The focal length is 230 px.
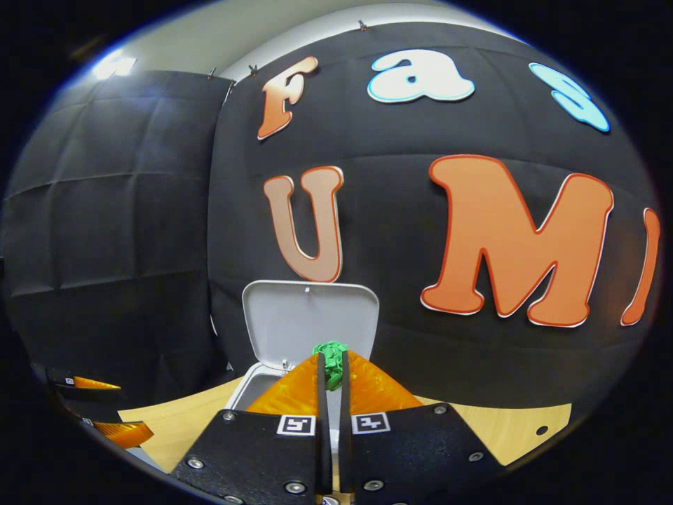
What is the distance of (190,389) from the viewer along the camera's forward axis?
73.0 cm

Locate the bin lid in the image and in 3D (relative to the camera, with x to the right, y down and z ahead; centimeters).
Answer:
(310, 319), at (-3.9, 11.9, 34.2)

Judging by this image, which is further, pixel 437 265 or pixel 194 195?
pixel 194 195

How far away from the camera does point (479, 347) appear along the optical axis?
37.1 cm

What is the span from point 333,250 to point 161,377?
0.99m

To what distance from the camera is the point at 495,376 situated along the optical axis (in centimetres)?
33.4

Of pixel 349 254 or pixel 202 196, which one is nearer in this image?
pixel 349 254

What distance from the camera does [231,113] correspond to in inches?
28.26

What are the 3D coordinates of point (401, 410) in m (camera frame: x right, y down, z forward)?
(0.026, 0.067, 0.064)

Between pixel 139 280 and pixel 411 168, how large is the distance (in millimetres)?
916

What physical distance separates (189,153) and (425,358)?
3.624 feet

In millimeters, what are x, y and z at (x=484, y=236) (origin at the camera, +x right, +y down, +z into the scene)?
(265, -33, 344)

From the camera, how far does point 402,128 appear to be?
39.4cm

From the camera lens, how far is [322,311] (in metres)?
0.34

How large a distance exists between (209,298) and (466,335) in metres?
0.97

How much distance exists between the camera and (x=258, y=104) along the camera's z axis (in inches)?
24.86

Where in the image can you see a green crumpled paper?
(331, 363)

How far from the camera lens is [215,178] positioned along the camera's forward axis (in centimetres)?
79.4

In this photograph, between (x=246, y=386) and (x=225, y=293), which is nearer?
(x=246, y=386)
